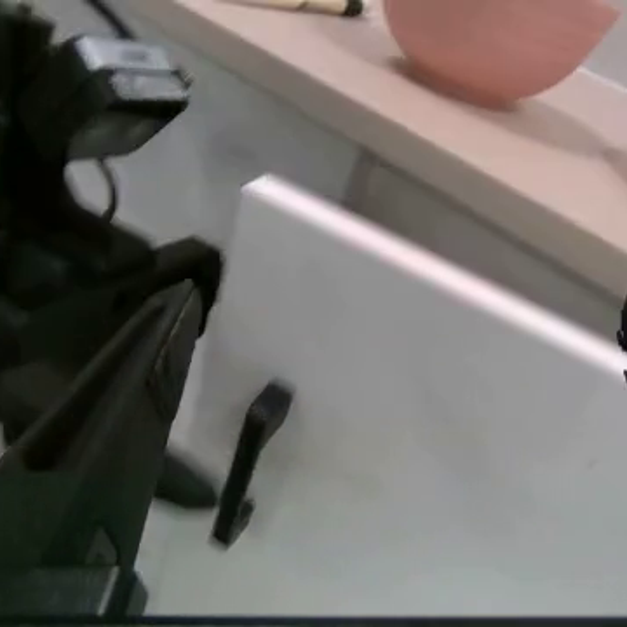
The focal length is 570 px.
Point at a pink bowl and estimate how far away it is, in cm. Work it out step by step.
Position in the image: (490, 49)
Endpoints: (404, 53), (589, 53)
Size in the image = 589 - 404 = 185 px
Real size ~ 10.1 cm
Distance from the camera = focal length * real size / size in the image = 570 * 10.1 / 185 = 31.1 cm
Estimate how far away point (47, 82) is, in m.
0.174
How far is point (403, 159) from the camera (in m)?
0.242
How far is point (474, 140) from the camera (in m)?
0.253
